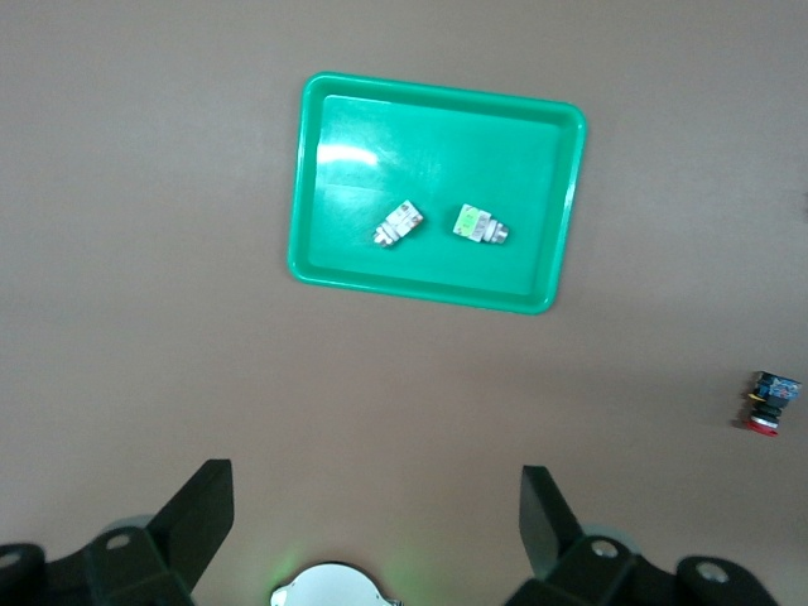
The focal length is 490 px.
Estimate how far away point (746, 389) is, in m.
0.65
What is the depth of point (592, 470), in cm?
67.7
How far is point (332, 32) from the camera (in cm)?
58.2
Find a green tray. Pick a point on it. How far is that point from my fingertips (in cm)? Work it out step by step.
Where the fingertips would meet: at (377, 493), depth ≈ 16.4 cm
Green tray: at (383, 144), depth ≈ 60.4 cm
Forward = object depth − fingertip depth = 60.4 − 16.4 = 44.0 cm
Right of the fingertips ≈ -2.0 cm
Down from the fingertips ≈ -26.5 cm
Total distance = √(forward² + right² + down²) = √(44.0² + (-2.0)² + (-26.5)²) = 51.4 cm
